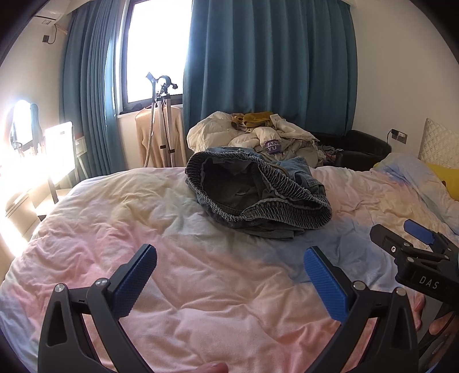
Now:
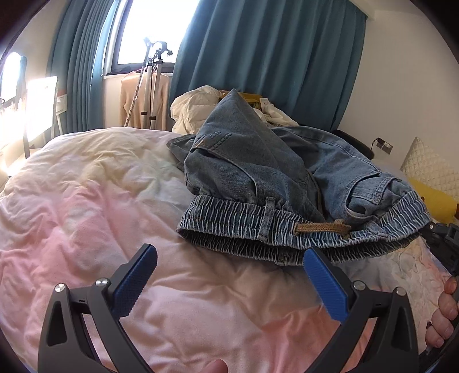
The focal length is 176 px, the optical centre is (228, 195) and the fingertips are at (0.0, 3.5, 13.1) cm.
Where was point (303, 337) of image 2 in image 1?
[316, 347]
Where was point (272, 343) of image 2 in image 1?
[287, 353]
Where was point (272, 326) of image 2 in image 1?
[286, 337]
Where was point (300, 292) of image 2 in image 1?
[313, 304]
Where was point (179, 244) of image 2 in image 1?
[203, 271]
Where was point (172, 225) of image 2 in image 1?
[195, 255]
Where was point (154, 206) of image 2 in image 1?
[178, 240]
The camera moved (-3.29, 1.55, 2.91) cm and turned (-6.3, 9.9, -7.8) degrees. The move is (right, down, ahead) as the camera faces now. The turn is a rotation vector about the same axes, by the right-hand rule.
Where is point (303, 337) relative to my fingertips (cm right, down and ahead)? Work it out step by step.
Same point in image 1: (316, 347)
Lens distortion: large, but it has little effect on this depth
Without the rotation = (316, 347) rotated by (6.3, -9.9, 7.8) degrees = (259, 316)
Disparity in x = 259 - 303 = -44 px
Pixels from centre = 259 - 228 = 31 px
Depth = (focal length * move right - pixels from centre * move ahead) / disparity = (176 * (-3.29) - 31 * 2.91) / (-44) = (-579.04 - 90.21) / (-44) = -669.25 / (-44) = 15.2 cm
Right of the camera ~ 9.3 cm
Down from the camera ~ 17.8 cm
Offset = (right, down, depth) - fingertips = (9.3, 17.8, 15.2) - (0.0, 3.5, 13.1) = (9.3, 14.3, 2.1) cm
Between the fingers? no
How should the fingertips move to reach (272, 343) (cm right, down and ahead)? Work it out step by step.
Same point in image 1: (287, 353)
Lens distortion: large, but it has little effect on this depth
Without the rotation = (287, 353) rotated by (6.3, -9.9, 7.8) degrees = (233, 321)
Disparity in x = 233 - 272 = -39 px
Pixels from centre = 233 - 228 = 5 px
Depth = (focal length * move right - pixels from centre * move ahead) / disparity = (176 * (-3.29) - 5 * 2.91) / (-39) = (-579.04 - 14.55) / (-39) = -593.59 / (-39) = 15.2 cm
Right of the camera ~ 5.3 cm
Down from the camera ~ 17.9 cm
Offset = (right, down, depth) - fingertips = (5.3, 17.9, 15.2) - (0.0, 3.5, 13.1) = (5.3, 14.4, 2.1) cm
Between the fingers? no
